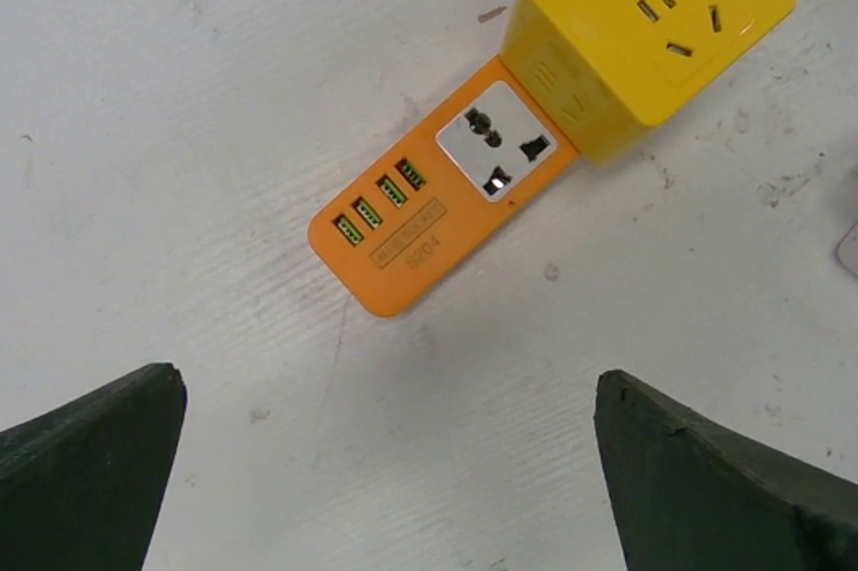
If this photo were placed immediately to the left of another photo, would the yellow cube adapter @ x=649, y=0 be closer to the join than to this photo's outer edge?
Yes

If the photo were rotated 180 degrees, which side of the yellow cube adapter would the orange power strip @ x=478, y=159 be on, left or right?
Right

